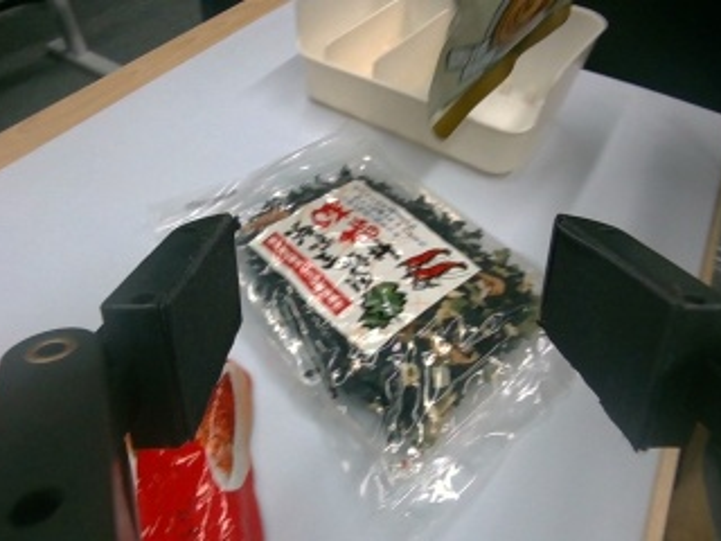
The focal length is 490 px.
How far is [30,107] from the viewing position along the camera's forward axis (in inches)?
61.30

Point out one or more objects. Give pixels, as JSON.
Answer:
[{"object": "clear seaweed bag", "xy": [390, 294]}]

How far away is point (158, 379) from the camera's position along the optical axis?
0.07 m

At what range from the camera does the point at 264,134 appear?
43.4 centimetres

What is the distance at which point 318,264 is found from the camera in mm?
315

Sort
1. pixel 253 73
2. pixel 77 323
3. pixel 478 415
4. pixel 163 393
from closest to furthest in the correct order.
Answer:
pixel 163 393 < pixel 478 415 < pixel 77 323 < pixel 253 73

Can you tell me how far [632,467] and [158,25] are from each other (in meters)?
2.19

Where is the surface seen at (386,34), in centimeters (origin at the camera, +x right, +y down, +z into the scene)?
(2.6, -23.2, 48.0)

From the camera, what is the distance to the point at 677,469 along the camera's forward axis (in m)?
0.28

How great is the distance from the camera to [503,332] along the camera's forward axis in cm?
29.3

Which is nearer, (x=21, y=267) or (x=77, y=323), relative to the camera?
(x=77, y=323)

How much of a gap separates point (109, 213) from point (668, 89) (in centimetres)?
61.2

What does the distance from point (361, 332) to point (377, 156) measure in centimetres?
18.2

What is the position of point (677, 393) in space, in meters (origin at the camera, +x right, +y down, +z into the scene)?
(0.049, 0.019, 0.076)

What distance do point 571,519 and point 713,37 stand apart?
54.4 centimetres

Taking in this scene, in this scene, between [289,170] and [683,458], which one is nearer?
[683,458]

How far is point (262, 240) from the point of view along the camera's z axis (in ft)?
1.09

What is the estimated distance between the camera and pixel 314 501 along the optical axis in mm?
248
